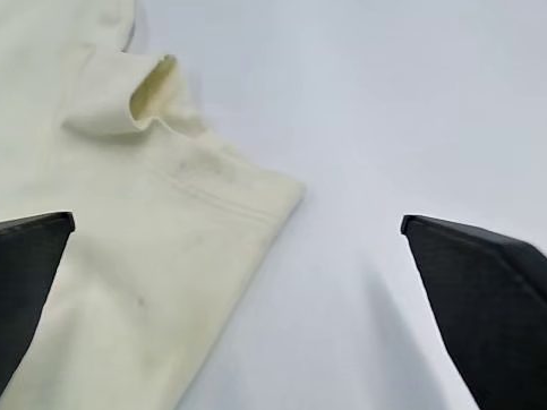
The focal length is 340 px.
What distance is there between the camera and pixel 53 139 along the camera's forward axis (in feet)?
0.493

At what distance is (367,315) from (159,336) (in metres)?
0.067

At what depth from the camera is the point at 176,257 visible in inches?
4.67

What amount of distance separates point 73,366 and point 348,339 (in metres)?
0.085

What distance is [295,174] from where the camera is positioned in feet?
0.464

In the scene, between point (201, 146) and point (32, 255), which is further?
point (201, 146)

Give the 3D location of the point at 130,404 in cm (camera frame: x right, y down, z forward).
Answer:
(-4.1, 5.7, 9.6)

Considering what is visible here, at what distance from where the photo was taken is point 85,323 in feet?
0.347

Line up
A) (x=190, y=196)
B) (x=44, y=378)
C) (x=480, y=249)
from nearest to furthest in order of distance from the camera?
(x=480, y=249), (x=44, y=378), (x=190, y=196)

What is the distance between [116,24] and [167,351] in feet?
0.628

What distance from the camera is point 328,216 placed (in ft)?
0.435

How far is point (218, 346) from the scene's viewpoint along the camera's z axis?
0.108m

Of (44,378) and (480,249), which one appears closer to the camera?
(480,249)

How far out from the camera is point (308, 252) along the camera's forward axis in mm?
125

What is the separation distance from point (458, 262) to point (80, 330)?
4.24 inches

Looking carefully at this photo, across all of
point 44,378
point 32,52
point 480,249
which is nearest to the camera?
point 480,249

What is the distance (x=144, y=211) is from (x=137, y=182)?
0.015m

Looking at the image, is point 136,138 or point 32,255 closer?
point 32,255

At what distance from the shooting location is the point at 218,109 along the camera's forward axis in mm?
158

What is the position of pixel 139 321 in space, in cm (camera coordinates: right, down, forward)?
(-4.3, 3.7, 10.7)

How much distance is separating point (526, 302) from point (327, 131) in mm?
106

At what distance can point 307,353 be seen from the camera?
10.8 cm

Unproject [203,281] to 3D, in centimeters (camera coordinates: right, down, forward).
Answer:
(-2.4, 2.6, 11.5)
